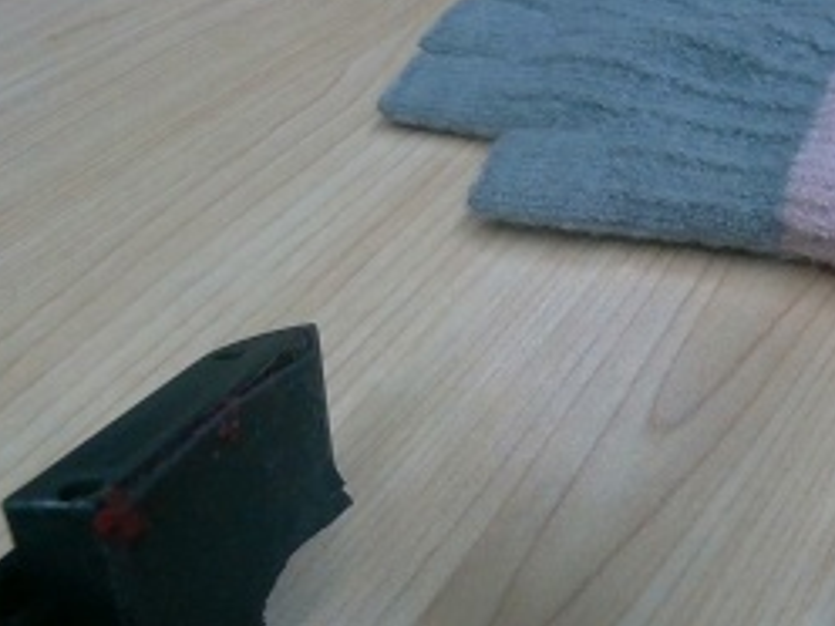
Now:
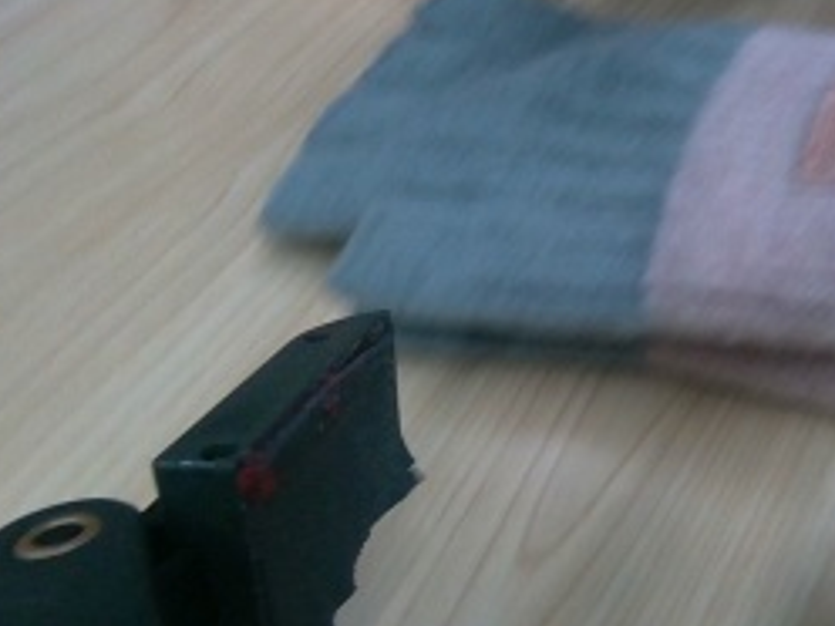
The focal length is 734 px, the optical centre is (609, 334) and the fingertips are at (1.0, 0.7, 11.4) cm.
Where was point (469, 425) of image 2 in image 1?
[593, 301]
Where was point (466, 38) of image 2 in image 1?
out of view
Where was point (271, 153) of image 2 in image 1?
[386, 47]
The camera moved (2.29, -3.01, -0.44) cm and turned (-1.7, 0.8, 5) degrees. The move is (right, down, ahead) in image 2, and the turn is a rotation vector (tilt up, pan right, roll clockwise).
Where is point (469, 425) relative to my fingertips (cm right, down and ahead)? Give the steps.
In image 1: (593, 301)
Lens distortion: small
Corrected for the turn = (593, 301) rotated by (1.7, -0.8, -5) degrees = (579, 281)
Parallax in y = 281 - 425 = -144 px
Pixels from centre = 281 - 334 = -53 px
Depth = (focal length * move down - pixels from centre * move ahead) / parallax = (734 * (-3.01) - (-53) * (-0.44)) / (-144) = (-2209.34 - 23.32) / (-144) = -2232.66 / (-144) = 15.5 cm
Right of the camera = (x - centre x) * depth / focal length = (469 - 609) * 15.5 / 734 = -3.0 cm
Down from the camera = (y - centre y) * depth / focal length = (425 - 334) * 15.5 / 734 = 1.9 cm
Offset = (right, down, depth) - fingertips = (-3.0, 1.9, 15.5) - (1.0, 0.7, 11.4) = (-4.0, 1.2, 4.1) cm
If I closed now, would that point be between the fingertips? no
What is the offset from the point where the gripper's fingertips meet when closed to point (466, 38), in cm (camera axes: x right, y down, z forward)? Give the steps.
In image 1: out of view, so can't triangulate
Depth by eye ~ 20.4 cm
Right of the camera = (x - centre x) * depth / focal length = (466 - 609) * 20.4 / 734 = -4.0 cm
Down from the camera = (y - centre y) * depth / focal length = (38 - 334) * 20.4 / 734 = -8.2 cm
Offset = (right, down, depth) - fingertips = (-4.0, -8.2, 20.4) - (1.0, 0.7, 11.4) = (-5.0, -8.9, 9.0) cm
If I closed now, would that point be between the fingertips? no
